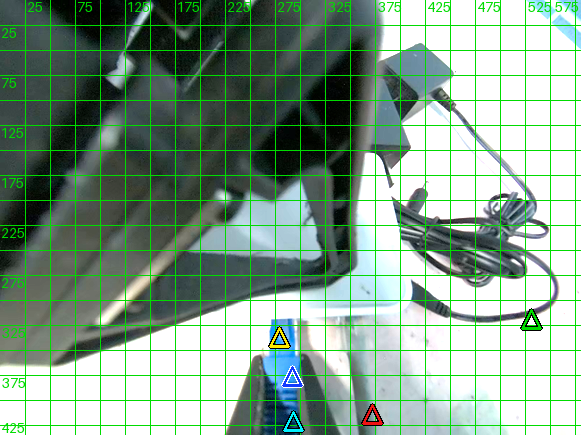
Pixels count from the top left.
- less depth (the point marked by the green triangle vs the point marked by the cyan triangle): the point marked by the cyan triangle
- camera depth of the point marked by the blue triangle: 8 cm
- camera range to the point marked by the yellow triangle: 9 cm
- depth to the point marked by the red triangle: 10 cm
